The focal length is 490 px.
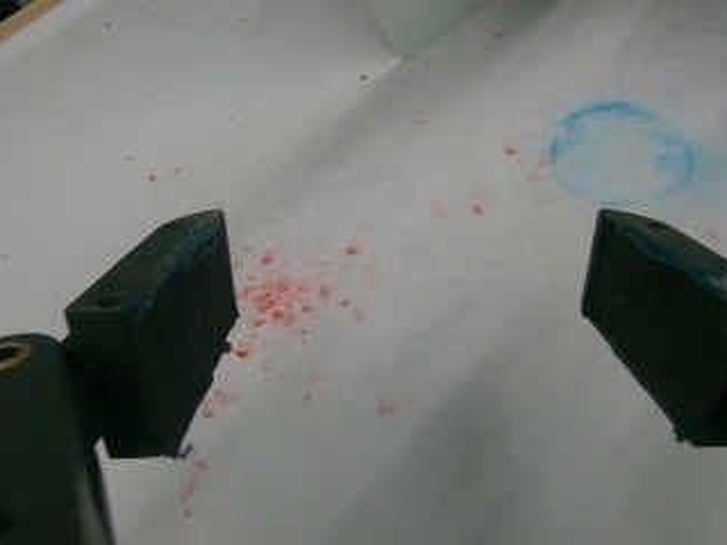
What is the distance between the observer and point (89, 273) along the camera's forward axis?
0.672 feet

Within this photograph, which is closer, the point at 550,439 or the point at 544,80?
the point at 550,439

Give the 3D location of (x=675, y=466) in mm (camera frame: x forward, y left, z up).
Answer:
(116, -76, -47)

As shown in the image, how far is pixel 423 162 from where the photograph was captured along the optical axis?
0.622ft

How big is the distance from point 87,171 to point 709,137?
26.5 cm

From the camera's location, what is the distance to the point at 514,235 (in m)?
0.162

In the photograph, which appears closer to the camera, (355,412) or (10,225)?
(355,412)

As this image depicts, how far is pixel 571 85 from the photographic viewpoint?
19.1cm

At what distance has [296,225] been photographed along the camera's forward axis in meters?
0.190

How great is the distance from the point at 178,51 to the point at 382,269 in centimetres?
20.3

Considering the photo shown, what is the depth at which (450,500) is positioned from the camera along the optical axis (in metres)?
0.125

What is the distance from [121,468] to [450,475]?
4.00 inches

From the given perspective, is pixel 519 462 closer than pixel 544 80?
Yes

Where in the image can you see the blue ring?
(623, 151)

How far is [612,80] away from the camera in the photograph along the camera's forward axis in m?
0.187

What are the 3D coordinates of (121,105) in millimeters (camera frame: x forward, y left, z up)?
(268, 129, 89)

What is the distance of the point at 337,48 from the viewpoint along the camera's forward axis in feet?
0.805

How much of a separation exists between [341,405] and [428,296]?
4.3cm
